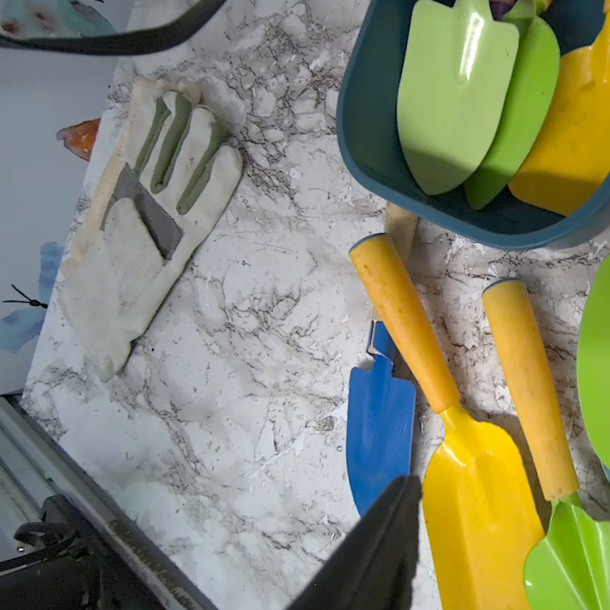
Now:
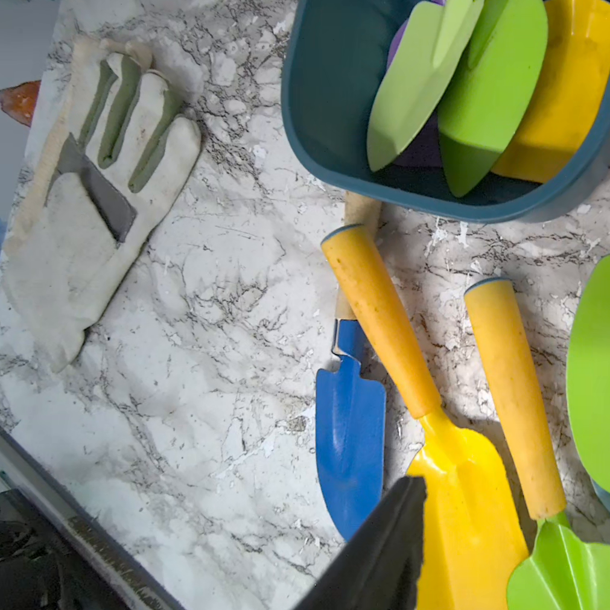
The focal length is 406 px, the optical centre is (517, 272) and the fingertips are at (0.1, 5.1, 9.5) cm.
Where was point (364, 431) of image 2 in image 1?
[393, 426]
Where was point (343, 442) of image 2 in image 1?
[372, 438]
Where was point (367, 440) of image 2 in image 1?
[396, 436]
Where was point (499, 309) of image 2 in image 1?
[514, 307]
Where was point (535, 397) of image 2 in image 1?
[548, 387]
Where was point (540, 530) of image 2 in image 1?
[554, 511]
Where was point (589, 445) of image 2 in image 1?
[600, 433]
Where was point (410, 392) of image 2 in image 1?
[432, 389]
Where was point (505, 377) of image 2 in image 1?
[520, 368]
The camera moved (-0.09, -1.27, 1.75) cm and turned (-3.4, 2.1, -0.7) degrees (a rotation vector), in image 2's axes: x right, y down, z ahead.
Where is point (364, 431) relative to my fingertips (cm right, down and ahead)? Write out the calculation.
In image 1: (393, 426)
Lens distortion: small
Corrected for the turn = (393, 426) rotated by (3.4, -2.1, 0.7) degrees = (378, 399)
Parallax in y = 399 - 431 = -32 px
Pixels from centre = 399 - 272 = 127 px
Depth = (focal length * move down - pixels from centre * move ahead) / parallax = (406 * (-1.27) - 127 * 1.75) / (-32) = (-515.62 - 222.25) / (-32) = -737.87 / (-32) = 23.1 cm
Right of the camera: about -8.7 cm
Down from the camera: about 8.4 cm
From the fingertips = (right, down, depth) - fingertips = (-8.7, 8.4, 23.1) - (0.1, 5.1, 9.5) = (-8.8, 3.3, 13.6) cm
Is that point where the fingertips would close? no
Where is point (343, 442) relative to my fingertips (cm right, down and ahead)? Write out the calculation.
In image 1: (372, 438)
Lens distortion: small
Corrected for the turn = (372, 438) rotated by (3.4, -2.1, 0.7) degrees = (357, 411)
Parallax in y = 411 - 442 = -31 px
Pixels from centre = 411 - 272 = 139 px
Depth = (focal length * move down - pixels from centre * move ahead) / parallax = (406 * (-1.27) - 139 * 1.75) / (-31) = (-515.62 - 243.25) / (-31) = -758.87 / (-31) = 24.5 cm
Right of the camera: about -10.6 cm
Down from the camera: about 9.6 cm
From the fingertips = (right, down, depth) - fingertips = (-10.6, 9.6, 24.5) - (0.1, 5.1, 9.5) = (-10.7, 4.5, 15.0) cm
Is that point where the fingertips would close? no
